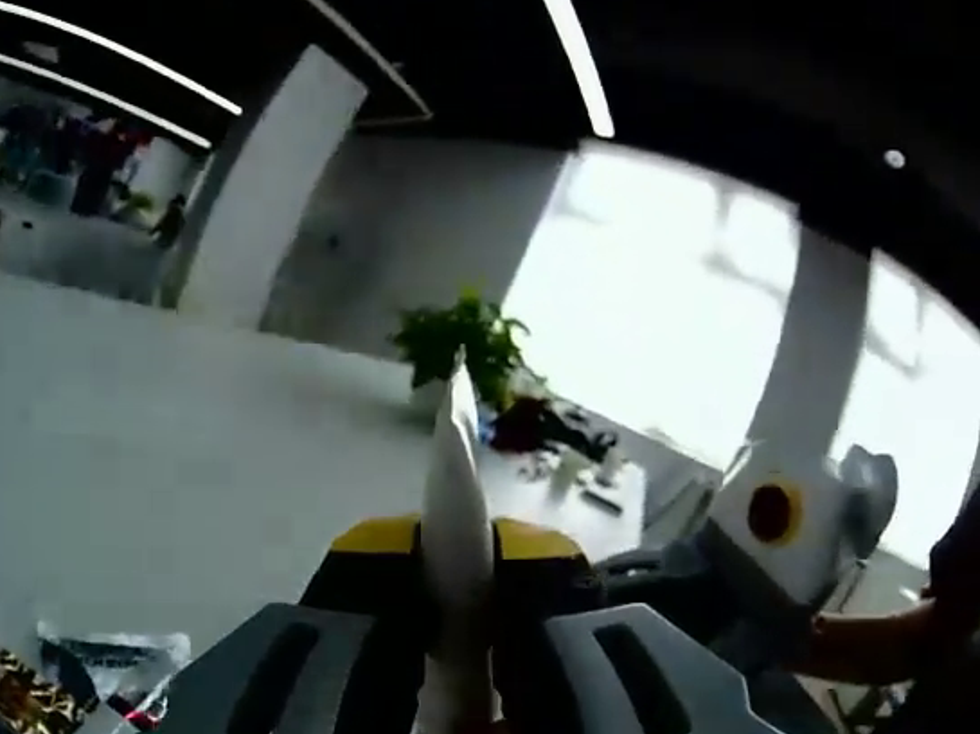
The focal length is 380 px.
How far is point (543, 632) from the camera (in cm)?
5.4
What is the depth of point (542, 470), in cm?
93.9
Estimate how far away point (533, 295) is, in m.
2.30
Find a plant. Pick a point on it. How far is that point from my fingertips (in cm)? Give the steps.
Where the fingertips would meet: at (437, 501), depth ~ 12.4 cm
Plant: at (432, 333), depth ~ 95.3 cm
Forward = object depth - fingertip depth = 95.3 - 12.4 = 82.9 cm
Right of the fingertips ~ -2.9 cm
Down from the fingertips ~ -10.1 cm
Total distance = sqrt(forward**2 + right**2 + down**2) = sqrt(82.9**2 + (-2.9)**2 + (-10.1)**2) = 83.6 cm
